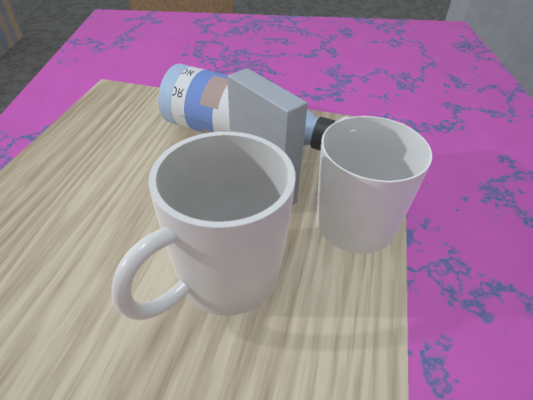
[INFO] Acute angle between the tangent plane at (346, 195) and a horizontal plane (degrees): 86 degrees
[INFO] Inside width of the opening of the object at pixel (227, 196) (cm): 7.5 cm
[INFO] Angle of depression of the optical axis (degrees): 44 degrees
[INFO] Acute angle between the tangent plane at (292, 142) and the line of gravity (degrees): 0 degrees
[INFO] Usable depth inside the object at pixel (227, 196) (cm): 8.8 cm
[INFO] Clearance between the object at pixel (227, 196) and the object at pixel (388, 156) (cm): 3.4 cm
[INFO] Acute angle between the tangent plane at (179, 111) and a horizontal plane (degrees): 85 degrees
